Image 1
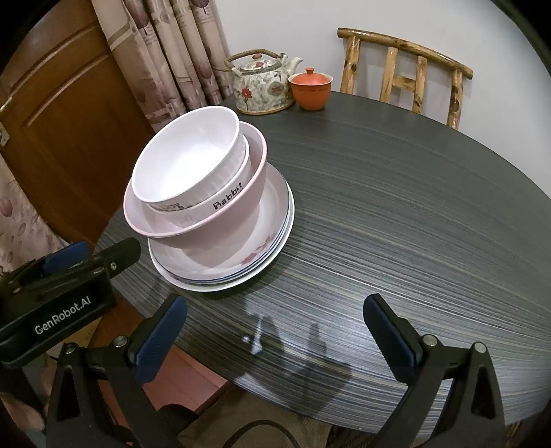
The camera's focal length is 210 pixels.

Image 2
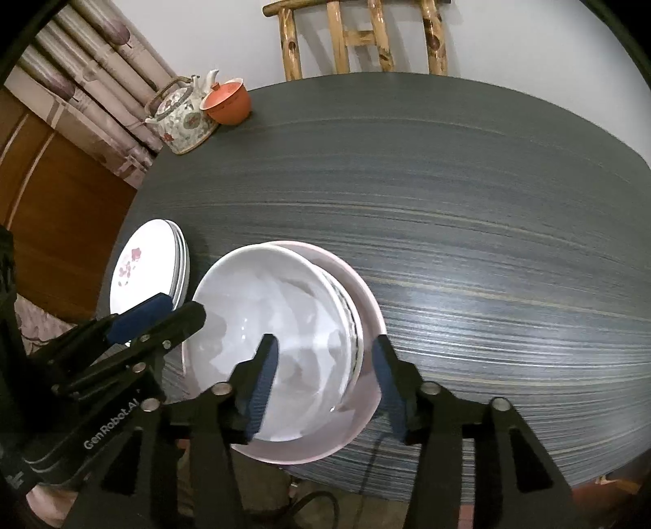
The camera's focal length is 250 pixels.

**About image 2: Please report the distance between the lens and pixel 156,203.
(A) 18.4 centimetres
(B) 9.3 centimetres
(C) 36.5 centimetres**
(C)

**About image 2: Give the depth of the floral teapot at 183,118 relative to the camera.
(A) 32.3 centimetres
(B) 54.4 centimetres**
(A)

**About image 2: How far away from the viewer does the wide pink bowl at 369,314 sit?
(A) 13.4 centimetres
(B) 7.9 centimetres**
(A)

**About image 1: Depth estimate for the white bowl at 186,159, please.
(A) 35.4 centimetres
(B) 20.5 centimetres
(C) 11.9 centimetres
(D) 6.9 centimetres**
(B)

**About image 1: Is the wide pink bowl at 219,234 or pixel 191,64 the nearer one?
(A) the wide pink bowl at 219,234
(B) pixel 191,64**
(A)

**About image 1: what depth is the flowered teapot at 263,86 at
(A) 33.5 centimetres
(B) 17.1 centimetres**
(A)

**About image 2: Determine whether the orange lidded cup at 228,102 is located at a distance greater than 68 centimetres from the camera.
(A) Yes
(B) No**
(B)

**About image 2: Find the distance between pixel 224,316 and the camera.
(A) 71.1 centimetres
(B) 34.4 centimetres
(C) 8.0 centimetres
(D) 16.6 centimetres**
(D)

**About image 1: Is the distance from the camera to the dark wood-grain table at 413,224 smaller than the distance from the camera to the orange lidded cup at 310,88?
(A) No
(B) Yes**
(B)

